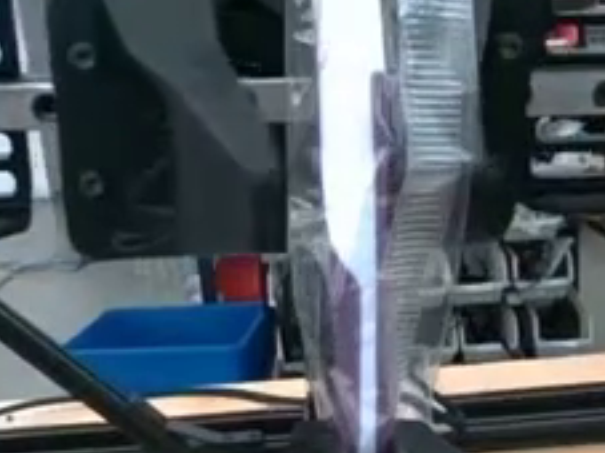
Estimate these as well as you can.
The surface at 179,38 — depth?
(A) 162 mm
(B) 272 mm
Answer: (A) 162 mm
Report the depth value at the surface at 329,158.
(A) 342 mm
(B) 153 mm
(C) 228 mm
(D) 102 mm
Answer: (D) 102 mm
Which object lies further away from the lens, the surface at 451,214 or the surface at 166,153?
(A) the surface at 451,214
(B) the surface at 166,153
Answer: (B) the surface at 166,153
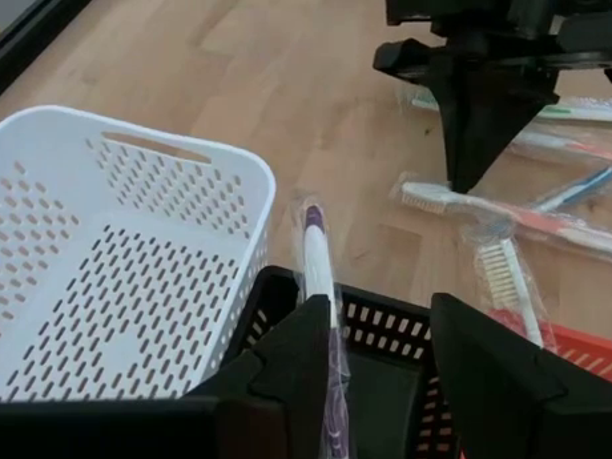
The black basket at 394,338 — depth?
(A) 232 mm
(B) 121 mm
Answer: (A) 232 mm
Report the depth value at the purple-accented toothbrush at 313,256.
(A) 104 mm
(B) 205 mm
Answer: (B) 205 mm
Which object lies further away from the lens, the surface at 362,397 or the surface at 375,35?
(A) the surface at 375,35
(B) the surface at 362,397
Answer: (A) the surface at 375,35
